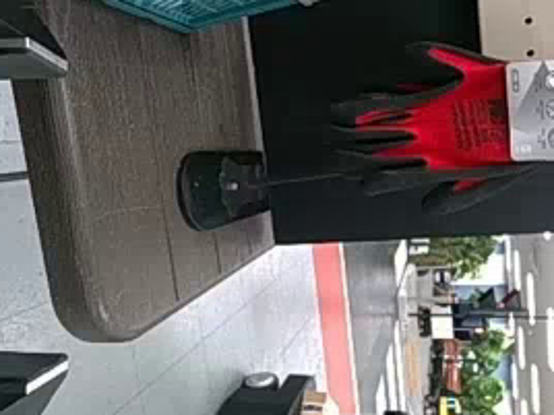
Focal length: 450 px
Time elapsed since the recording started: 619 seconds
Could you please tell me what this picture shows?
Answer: It shows a sideways view of a brown tabletop with a teal basket at its edge, next to a black panel with red and black gloves in front of it.
Between pixel (267,124) and the red gloves at (447,122), what's closest to the camera?
Answer: The red gloves at (447,122).
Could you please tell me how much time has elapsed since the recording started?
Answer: 619 seconds
Between pixel (280,347) and the brown table at (127,174), which is nearer the lens?
Answer: The brown table at (127,174).
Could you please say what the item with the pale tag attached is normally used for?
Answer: It is normally worn to protect the hands while working.
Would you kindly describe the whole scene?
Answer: The photo appears turned on its side, with a brown wood-look surface, a dark upright panel and a pale tiled floor. Red and black gloves with a tag are in front of the panel, and part of a teal basket is visible at the edge. The background is blurry and includes green foliage and a bright, open indoor area, while dark gripper parts show at the side.
